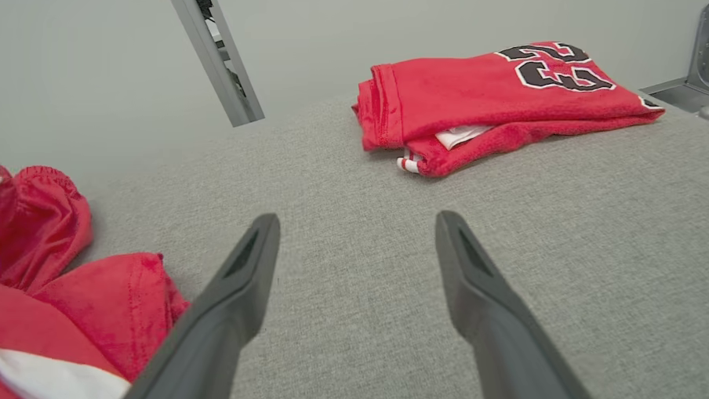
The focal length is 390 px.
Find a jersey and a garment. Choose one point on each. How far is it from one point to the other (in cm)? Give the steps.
Jersey: at (494, 92), depth ≈ 31.3 cm
Garment: at (9, 300), depth ≈ 20.7 cm
Offset in the image plane ≈ 33.4 cm
Depth offset = 31.3 − 20.7 = 10.6 cm
Distance = √(offset in the image plane² + depth offset²) = √(33.4² + 10.6²) = 35.0 cm
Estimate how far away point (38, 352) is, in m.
0.185
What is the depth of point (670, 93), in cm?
90.7
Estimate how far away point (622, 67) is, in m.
0.846
